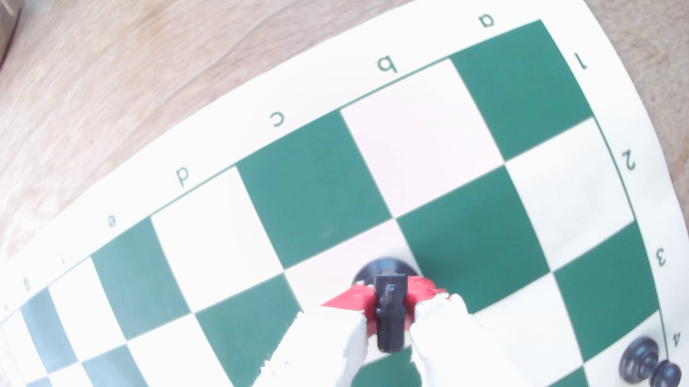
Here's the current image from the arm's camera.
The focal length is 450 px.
| Euclidean point 672,21–point 394,339 (centimetres) | 16.5 |
| estimated depth of point 394,339 (centimetres) | 10.8 |
| 3D distance between point 542,95 and point 508,132 (centimetres) | 1.8 |
| point 654,61 z-depth (centimetres) | 12.2 |
| lens-to-point 508,132 distance (centimetres) | 12.7 |
